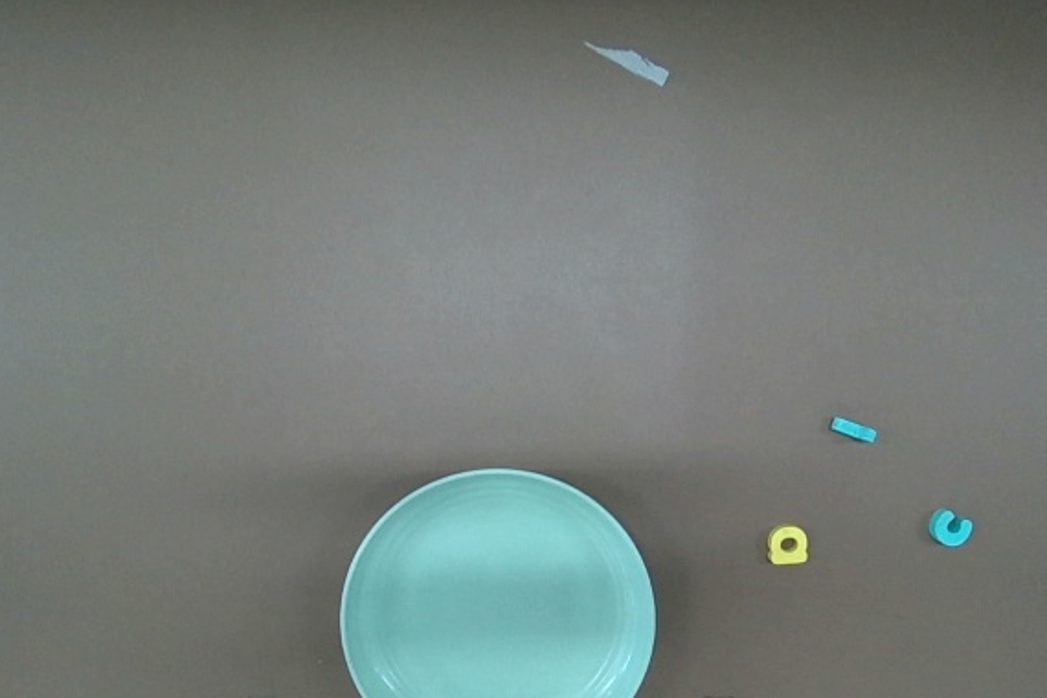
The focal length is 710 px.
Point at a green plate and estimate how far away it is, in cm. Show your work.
Pixel: (498, 603)
Endpoints: (359, 689), (636, 550)
Size in pixels = √((636 - 359)² + (689 - 550)²) = 310 px
True size ≈ 19.6 cm
Distance from the camera = focal length × true size / size in pixels = 710 × 19.6 / 310 = 44.9 cm
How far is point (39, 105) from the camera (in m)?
0.430
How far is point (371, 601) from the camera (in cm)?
45.5
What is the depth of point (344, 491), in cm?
46.2
